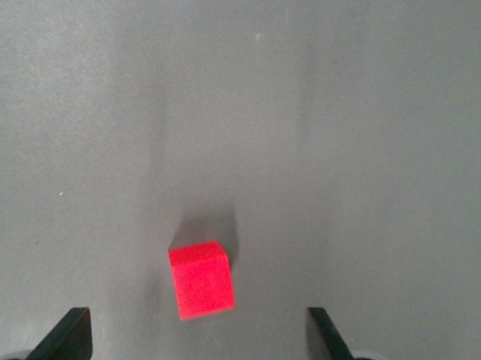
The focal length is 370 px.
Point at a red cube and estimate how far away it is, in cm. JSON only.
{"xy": [198, 265], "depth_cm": 21.5}
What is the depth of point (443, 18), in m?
0.266
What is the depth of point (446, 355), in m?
0.307
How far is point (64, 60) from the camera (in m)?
0.225
